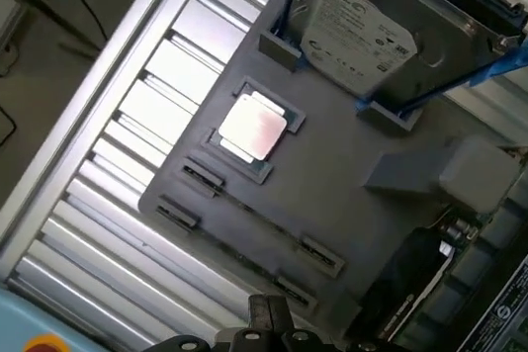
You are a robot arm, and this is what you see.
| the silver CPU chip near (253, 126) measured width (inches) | 1.7 |
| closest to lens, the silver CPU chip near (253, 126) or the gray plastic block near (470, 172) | gray plastic block |
